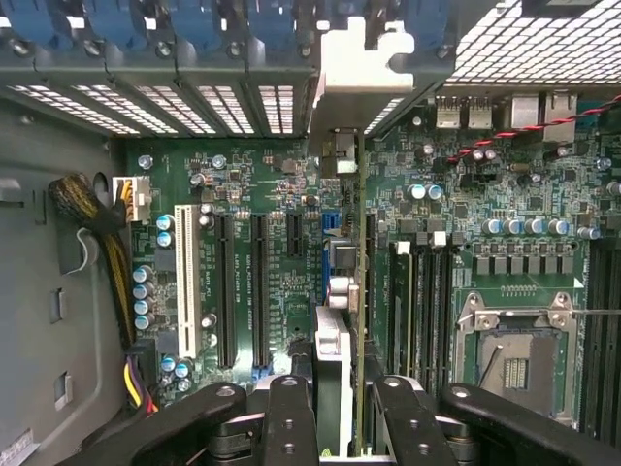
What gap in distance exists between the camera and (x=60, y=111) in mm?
149

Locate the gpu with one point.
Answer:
(361, 292)

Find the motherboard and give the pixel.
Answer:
(277, 175)

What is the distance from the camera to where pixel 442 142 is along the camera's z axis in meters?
0.223

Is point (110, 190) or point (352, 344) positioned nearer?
point (352, 344)

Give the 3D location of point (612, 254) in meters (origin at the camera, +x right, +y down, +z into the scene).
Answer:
(0.184, 0.010, 0.229)

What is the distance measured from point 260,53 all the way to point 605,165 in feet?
0.741

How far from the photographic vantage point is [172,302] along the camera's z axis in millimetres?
224

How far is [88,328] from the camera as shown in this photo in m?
0.189

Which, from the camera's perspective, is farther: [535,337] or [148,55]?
[535,337]

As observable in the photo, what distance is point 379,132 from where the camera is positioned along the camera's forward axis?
0.684 ft

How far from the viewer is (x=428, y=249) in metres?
0.218

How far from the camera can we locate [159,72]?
112mm

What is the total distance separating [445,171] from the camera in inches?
8.87

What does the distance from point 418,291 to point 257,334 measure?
9.9 cm

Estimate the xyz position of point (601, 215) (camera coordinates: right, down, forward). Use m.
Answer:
(0.179, -0.014, 0.231)

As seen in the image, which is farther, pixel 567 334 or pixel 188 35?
pixel 567 334

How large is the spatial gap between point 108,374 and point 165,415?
0.145 meters

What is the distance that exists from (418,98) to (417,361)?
6.22 inches
